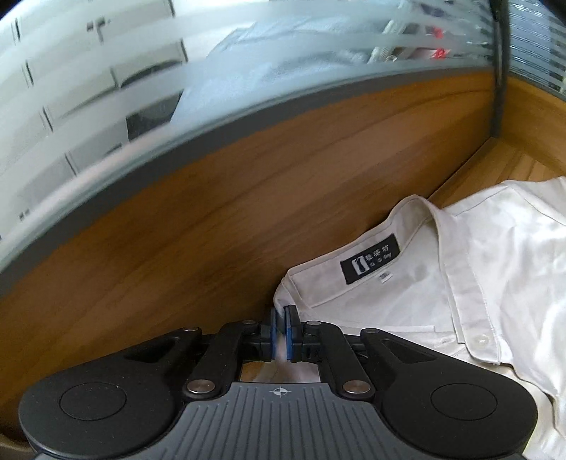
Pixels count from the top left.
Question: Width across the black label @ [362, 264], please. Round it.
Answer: Around 2 centimeters

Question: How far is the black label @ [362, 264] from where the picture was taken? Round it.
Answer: Around 19 centimeters

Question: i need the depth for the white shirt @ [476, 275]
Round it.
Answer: Around 17 centimeters

